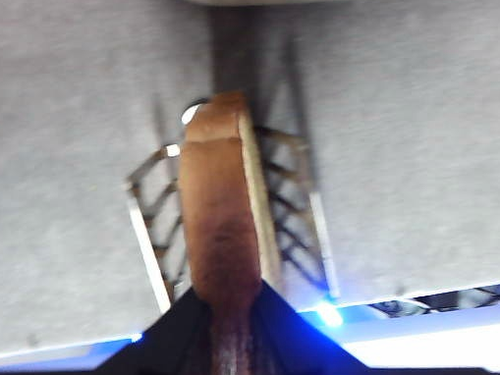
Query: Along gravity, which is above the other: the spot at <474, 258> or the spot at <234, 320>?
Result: the spot at <234, 320>
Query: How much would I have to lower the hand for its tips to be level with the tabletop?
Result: 0.128 meters
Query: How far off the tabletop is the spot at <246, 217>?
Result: 0.143 meters
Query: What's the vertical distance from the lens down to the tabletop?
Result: 0.238 meters
